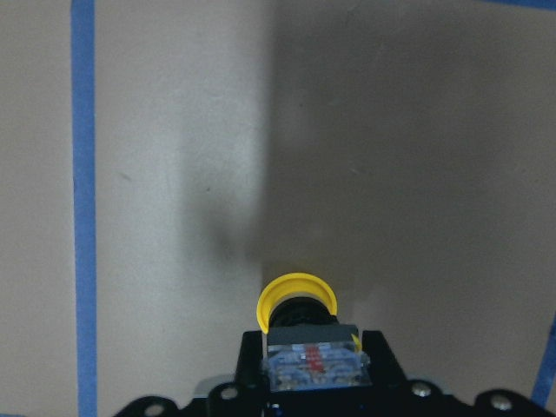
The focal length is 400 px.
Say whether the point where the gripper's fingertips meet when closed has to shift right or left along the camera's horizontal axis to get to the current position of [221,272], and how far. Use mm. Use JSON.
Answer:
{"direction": "left", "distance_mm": 42}

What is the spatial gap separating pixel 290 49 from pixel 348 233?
88mm

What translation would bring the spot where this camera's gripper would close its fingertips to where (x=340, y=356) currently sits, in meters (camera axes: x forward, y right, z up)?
(-0.022, 0.008, 0.007)

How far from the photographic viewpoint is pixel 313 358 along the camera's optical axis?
138 millimetres

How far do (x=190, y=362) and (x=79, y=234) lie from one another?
8.6 cm

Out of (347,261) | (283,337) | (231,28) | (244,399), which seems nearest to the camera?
(244,399)

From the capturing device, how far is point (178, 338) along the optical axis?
208 millimetres

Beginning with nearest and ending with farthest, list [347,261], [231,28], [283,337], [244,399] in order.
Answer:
[244,399] < [283,337] < [231,28] < [347,261]

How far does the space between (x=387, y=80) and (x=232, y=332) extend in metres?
0.143

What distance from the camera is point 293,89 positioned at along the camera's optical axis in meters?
0.179

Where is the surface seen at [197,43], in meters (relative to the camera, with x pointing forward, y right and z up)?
(0.173, -0.036, 0.072)

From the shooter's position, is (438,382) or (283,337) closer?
(283,337)

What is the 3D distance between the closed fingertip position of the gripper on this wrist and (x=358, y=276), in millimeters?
55

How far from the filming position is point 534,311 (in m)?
0.208

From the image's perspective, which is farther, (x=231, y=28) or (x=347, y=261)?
(x=347, y=261)

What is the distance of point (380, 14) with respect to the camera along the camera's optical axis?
0.172m

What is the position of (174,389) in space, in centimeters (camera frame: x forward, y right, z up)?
(21.5, -5.7, -9.6)

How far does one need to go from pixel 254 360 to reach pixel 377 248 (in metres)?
0.092

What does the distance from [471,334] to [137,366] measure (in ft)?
0.576

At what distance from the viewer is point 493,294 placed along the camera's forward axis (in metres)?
0.205

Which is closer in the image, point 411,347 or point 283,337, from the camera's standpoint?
point 283,337

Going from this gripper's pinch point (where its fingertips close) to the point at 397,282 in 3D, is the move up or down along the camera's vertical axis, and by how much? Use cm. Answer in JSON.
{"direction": "up", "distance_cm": 2.1}

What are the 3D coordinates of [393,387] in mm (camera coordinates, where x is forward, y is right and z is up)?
(116, 33, -51)

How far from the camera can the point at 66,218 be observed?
191 mm

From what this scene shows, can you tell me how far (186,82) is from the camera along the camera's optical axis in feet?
0.581

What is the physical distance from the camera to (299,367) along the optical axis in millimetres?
133

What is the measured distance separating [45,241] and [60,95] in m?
0.070
